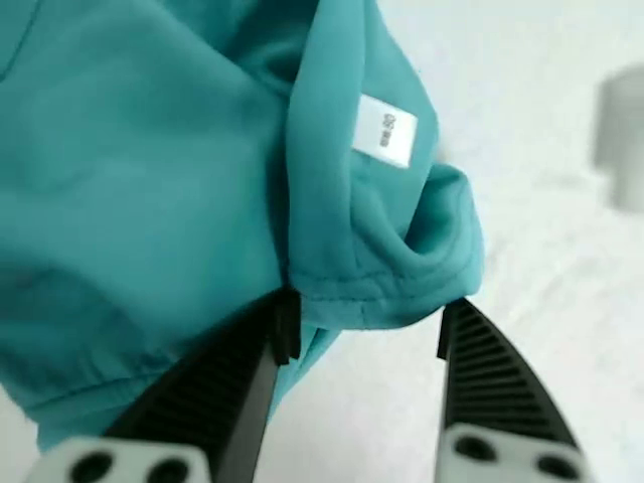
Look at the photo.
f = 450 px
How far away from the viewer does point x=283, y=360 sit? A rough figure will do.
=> 12 cm.
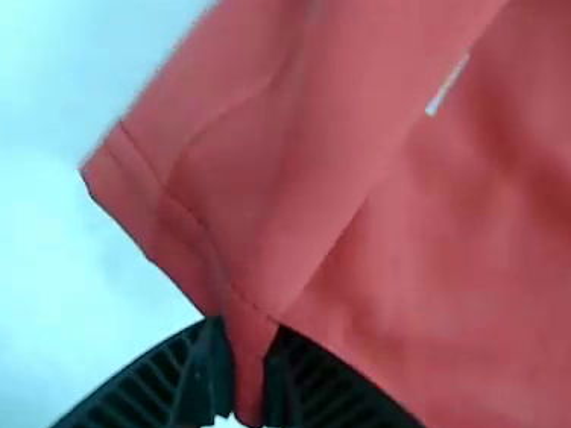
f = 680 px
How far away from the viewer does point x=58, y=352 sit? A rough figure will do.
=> 22 cm.
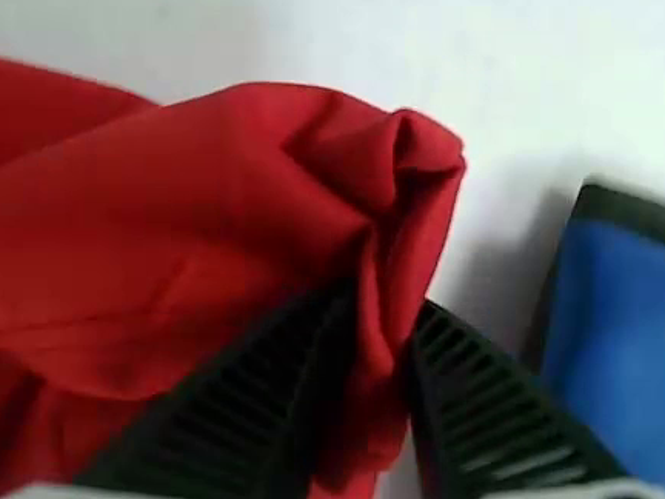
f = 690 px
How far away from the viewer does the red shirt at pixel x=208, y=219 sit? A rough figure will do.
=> 15 cm.
